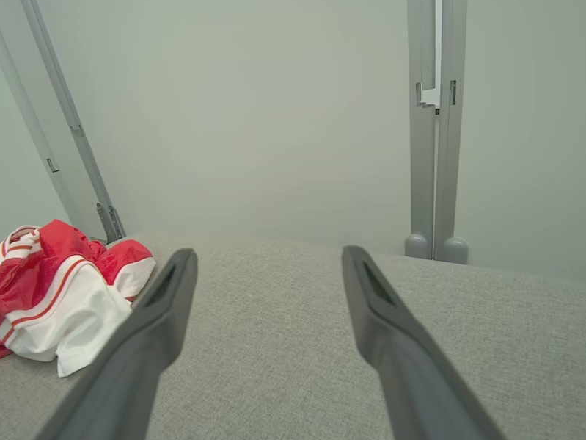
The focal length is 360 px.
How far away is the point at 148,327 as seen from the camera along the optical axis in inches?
3.01

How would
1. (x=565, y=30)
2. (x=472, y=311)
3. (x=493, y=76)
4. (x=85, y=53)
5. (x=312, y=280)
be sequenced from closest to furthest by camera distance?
(x=472, y=311), (x=312, y=280), (x=565, y=30), (x=493, y=76), (x=85, y=53)

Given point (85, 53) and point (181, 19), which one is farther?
point (85, 53)

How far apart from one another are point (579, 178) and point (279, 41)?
51.7 cm

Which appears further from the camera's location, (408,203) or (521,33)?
(408,203)

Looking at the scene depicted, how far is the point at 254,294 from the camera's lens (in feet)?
1.170

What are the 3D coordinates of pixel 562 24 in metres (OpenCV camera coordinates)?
(0.333, -0.242, 0.475)

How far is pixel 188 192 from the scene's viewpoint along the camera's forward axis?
963 millimetres

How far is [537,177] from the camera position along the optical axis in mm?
559

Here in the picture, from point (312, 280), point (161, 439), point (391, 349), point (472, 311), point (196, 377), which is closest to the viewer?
point (391, 349)

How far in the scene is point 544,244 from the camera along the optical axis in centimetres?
59.2

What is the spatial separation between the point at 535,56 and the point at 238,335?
0.518 metres

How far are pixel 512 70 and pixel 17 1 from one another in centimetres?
117.6

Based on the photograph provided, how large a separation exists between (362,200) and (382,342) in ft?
2.113

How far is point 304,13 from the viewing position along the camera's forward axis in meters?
0.621

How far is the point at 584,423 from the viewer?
204mm

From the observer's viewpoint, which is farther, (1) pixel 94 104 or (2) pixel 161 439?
(1) pixel 94 104

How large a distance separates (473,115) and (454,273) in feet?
1.008

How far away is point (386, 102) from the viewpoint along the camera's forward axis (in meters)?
0.619

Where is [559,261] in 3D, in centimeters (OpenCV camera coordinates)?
(41.0, 6.5, 59.1)

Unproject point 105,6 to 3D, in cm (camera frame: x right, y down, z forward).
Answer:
(-45.1, -51.6, 82.8)

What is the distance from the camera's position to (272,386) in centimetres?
25.0

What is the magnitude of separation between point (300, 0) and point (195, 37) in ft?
0.830
